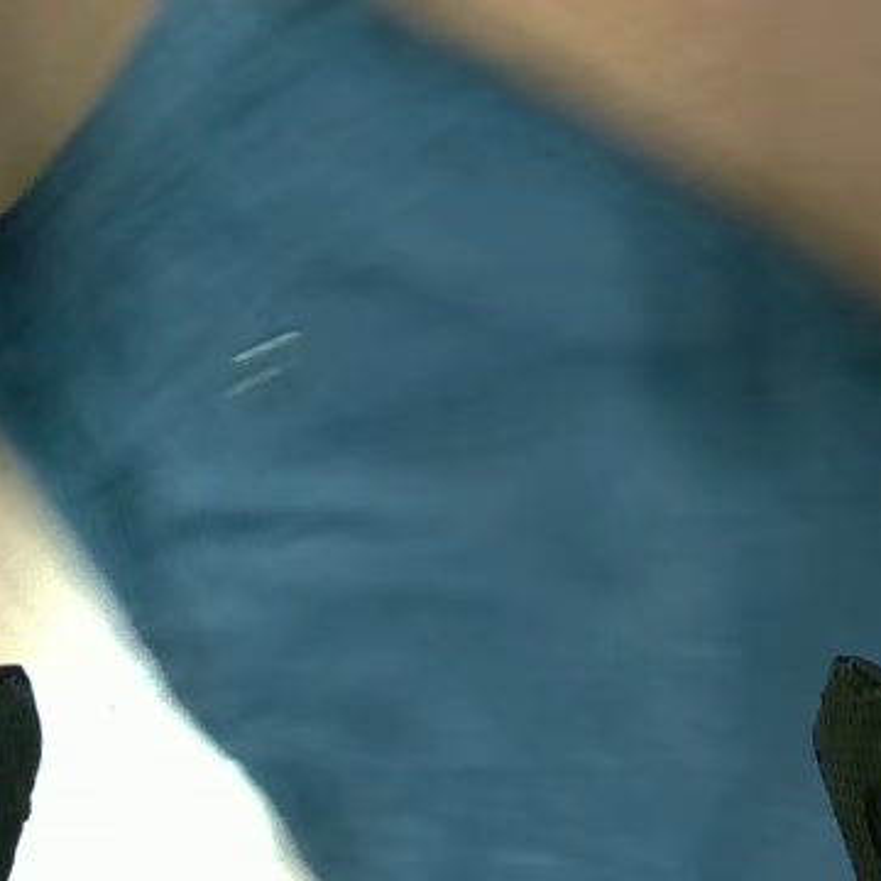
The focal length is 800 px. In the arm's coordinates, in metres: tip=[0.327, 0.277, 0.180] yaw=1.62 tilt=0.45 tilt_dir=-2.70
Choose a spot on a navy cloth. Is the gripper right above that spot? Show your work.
Navy cloth: pixel (502, 529)
Spot straight below the gripper: (522, 529)
Gap right in the picture ≈ -0.007 m
Gap up in the picture ≈ 0.000 m
Picture right, in the arm's axes = (cos(yaw), sin(yaw)) = (cos(1.62), sin(1.62)) = (-0.049, 0.999)
Picture up, in the arm's axes = (-sin(yaw), cos(yaw)) = (-0.999, -0.049)
Move = gap right * picture right + gap up * picture up = -0.007 * (-0.049, 0.999) + 0.000 * (-0.999, -0.049) = (0.000, -0.007) m
New position = tip + move = (0.327, 0.277) + (0.000, -0.007) = (0.327, 0.270) m
Distance to move = sqrt(0.000^2 + (-0.007)^2) = 0.007 m
Lined up (within 0.02 m)? 0.007 < 0.02, so yes
